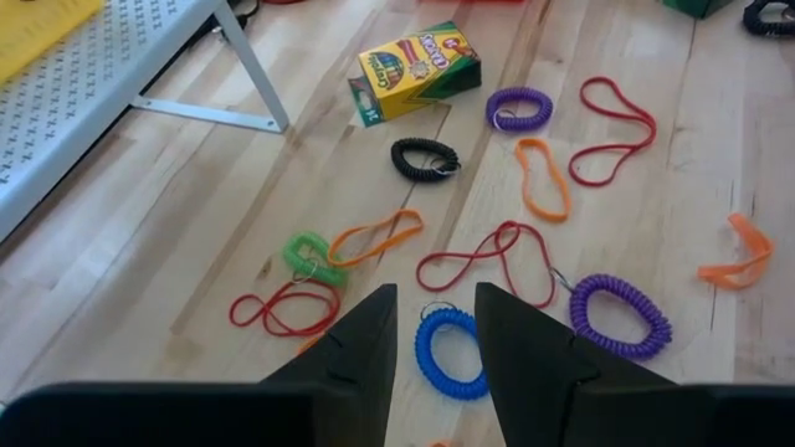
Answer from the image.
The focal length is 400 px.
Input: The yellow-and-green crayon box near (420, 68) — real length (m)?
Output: about 0.121 m
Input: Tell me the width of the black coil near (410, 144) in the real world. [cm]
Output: about 5.4 cm
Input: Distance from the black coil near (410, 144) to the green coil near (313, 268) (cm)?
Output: about 13.2 cm
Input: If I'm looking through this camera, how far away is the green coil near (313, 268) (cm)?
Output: about 29.5 cm
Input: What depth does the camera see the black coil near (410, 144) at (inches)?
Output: about 13.4 in
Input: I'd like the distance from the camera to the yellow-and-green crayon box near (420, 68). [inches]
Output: about 14.0 in
